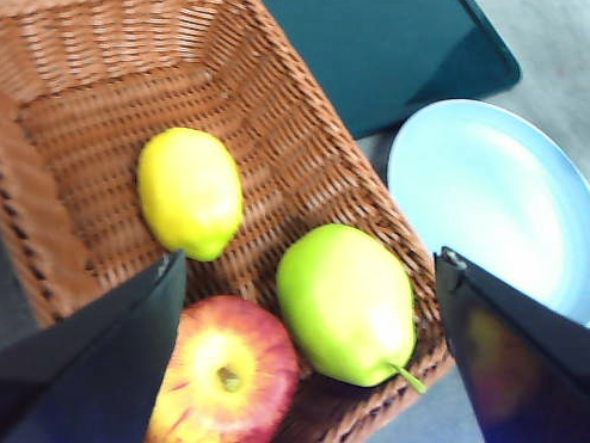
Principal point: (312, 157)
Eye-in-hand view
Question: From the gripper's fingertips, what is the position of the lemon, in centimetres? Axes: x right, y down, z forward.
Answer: (-6.4, -1.1, 15.4)

